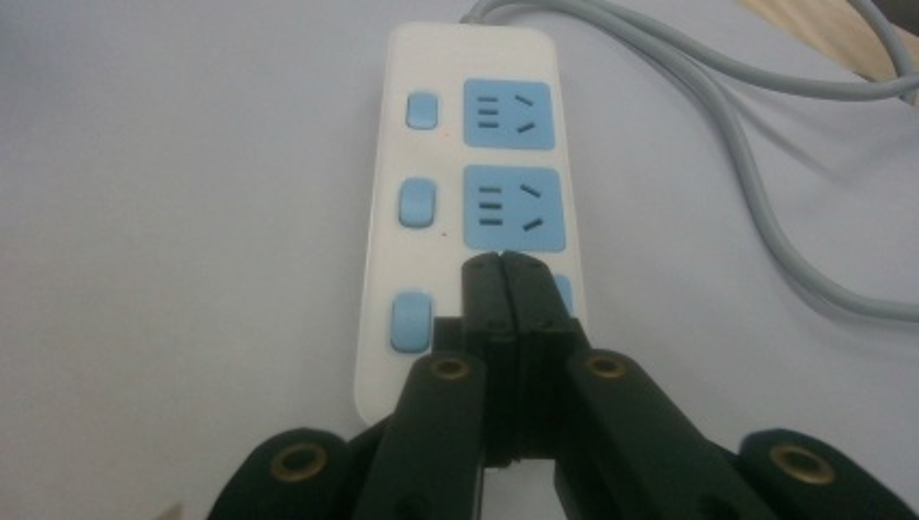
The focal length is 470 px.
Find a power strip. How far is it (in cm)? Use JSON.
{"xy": [473, 198], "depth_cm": 16.5}
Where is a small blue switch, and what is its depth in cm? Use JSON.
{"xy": [410, 323], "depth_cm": 14.3}
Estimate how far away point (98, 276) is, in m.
0.174
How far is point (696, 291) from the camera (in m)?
0.189
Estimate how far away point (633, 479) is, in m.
0.052
